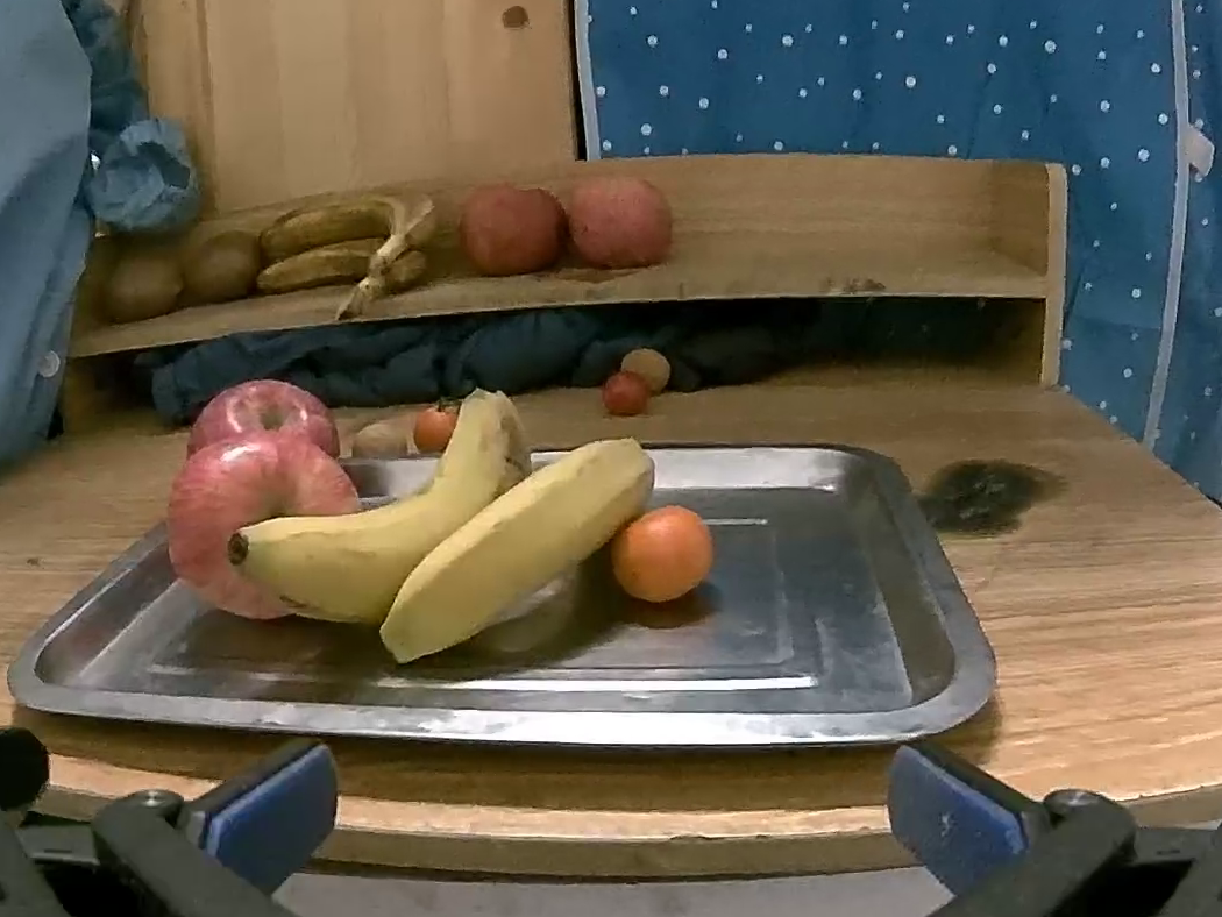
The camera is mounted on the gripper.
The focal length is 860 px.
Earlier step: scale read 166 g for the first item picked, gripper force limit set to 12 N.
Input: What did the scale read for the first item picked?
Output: 166 g
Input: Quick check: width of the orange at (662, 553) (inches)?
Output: 1.3 inches
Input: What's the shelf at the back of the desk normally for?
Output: Storing or displaying things
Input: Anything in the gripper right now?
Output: No, it's open and empty
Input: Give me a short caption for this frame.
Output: Fruit on a wooden desk and shelf
